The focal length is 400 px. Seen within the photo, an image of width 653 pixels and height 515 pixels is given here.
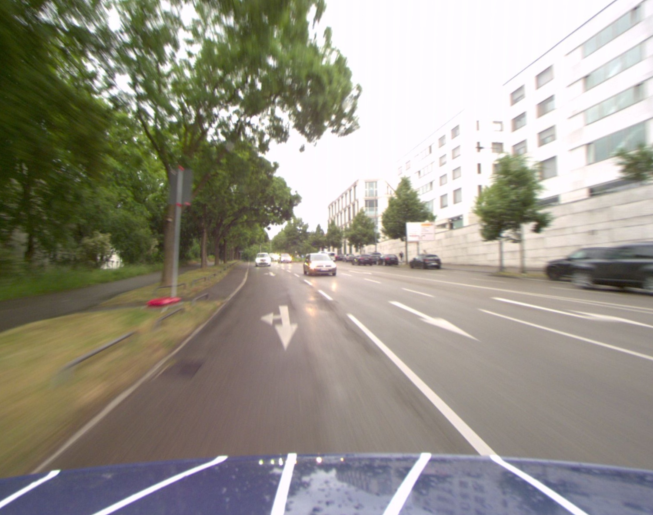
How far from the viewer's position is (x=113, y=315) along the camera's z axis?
8.49 meters

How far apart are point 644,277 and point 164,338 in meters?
15.7

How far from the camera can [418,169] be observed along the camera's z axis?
6992 centimetres

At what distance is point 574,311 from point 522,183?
17.2m

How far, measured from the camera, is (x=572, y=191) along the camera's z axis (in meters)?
37.2

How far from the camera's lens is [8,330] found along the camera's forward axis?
7.43 metres

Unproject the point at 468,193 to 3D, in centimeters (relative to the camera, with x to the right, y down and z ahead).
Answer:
(1812, -847, 5405)

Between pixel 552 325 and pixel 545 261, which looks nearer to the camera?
pixel 552 325

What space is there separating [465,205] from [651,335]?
48903mm

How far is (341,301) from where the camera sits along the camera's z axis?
13406mm

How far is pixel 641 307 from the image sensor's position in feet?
41.7

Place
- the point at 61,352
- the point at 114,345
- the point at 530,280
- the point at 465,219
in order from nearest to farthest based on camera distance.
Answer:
the point at 61,352 < the point at 114,345 < the point at 530,280 < the point at 465,219

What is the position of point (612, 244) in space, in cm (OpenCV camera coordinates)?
(1835, -85, 2766)

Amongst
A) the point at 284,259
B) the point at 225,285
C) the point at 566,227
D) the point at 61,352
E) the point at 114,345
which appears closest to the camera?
the point at 61,352

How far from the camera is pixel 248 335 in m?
7.90

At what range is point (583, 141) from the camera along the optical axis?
3609 centimetres

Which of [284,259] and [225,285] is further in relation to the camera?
[284,259]

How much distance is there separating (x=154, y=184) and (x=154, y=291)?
73.7 ft

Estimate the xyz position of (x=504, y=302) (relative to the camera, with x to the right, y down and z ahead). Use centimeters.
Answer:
(533, 139, 1273)

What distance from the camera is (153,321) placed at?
7982mm

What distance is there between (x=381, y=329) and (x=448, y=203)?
179 feet

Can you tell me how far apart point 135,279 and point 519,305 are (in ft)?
60.6

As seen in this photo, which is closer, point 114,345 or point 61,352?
point 61,352
